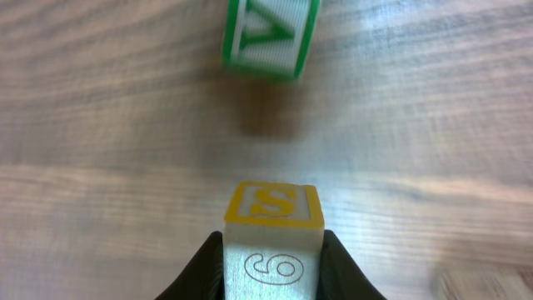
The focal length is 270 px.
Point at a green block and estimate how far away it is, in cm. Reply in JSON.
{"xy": [271, 24], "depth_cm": 8.8}
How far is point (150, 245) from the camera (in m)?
0.179
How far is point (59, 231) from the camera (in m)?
0.184
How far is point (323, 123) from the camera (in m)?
0.131
